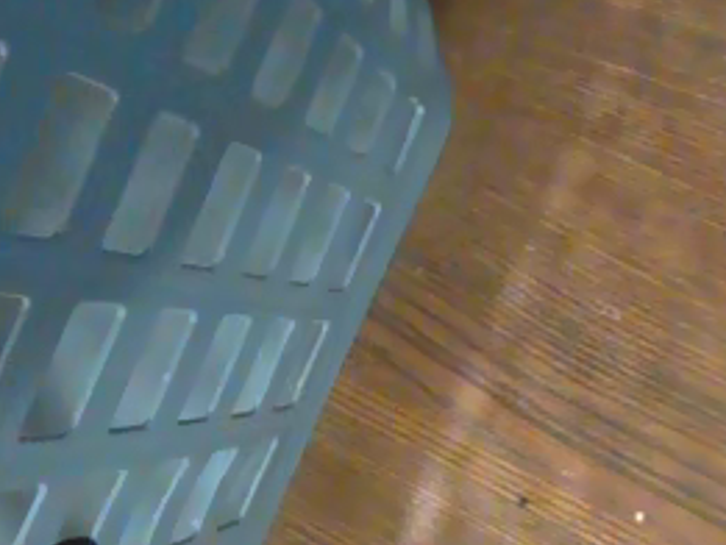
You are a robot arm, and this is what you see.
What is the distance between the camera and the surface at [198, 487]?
243 mm

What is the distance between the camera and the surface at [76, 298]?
175 mm

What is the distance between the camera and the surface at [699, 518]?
254 mm

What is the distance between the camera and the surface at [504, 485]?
284 mm

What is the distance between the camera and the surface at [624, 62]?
284 mm

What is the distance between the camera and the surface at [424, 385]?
302 mm

